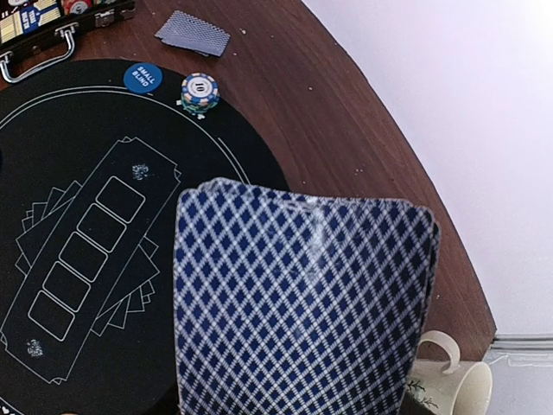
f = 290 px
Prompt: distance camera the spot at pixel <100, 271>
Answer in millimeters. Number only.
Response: 246

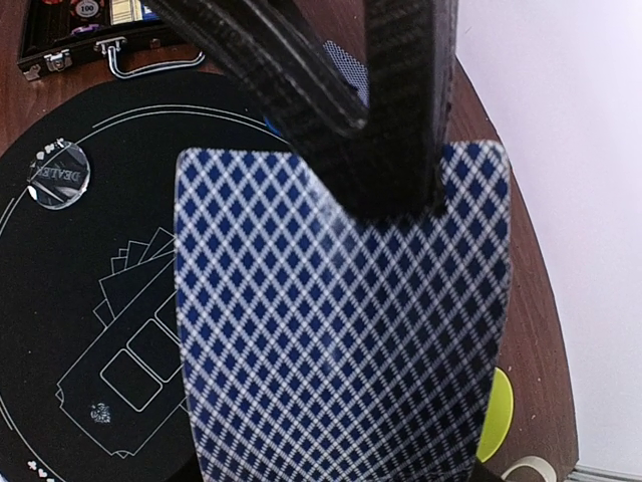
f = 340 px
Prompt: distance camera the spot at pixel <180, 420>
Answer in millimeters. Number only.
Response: 236

